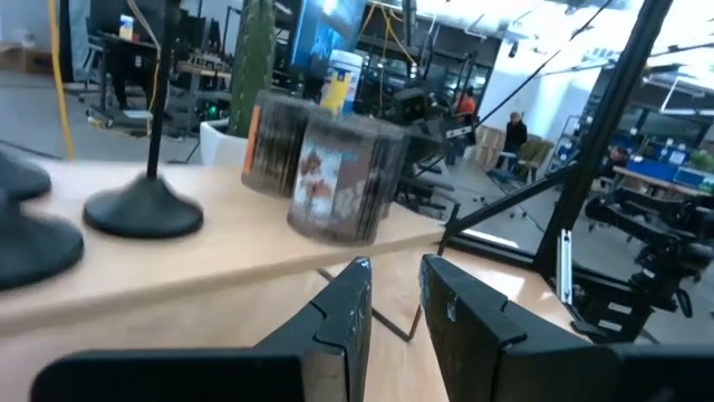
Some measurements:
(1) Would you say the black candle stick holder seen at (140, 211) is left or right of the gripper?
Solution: It's left for the black candle stick holder seen at (140, 211).
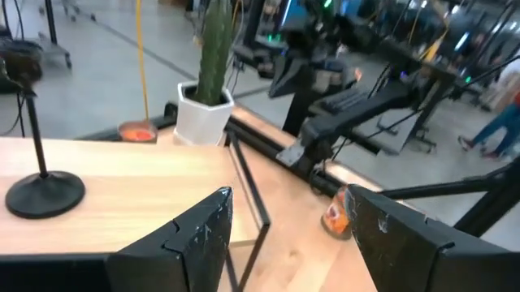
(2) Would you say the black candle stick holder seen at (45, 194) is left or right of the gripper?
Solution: It's left for the black candle stick holder seen at (45, 194).
